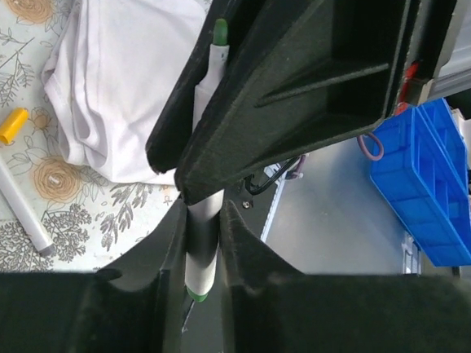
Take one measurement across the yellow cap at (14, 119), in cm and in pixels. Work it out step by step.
Real size ≈ 3.2 cm
Endpoints: (0, 141), (23, 108)
Size in pixels = √((23 - 0)² + (141 - 108)²) = 40 px
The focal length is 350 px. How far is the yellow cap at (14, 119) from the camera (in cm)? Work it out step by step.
Depth = focal length × real size / size in pixels = 350 × 3.2 / 40 = 28.0 cm
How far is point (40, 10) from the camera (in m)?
0.333
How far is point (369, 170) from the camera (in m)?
0.722
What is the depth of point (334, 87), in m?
0.128
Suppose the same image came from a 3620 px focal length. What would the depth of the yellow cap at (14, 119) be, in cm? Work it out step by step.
Depth = focal length × real size / size in pixels = 3620 × 3.2 / 40 = 289.6 cm
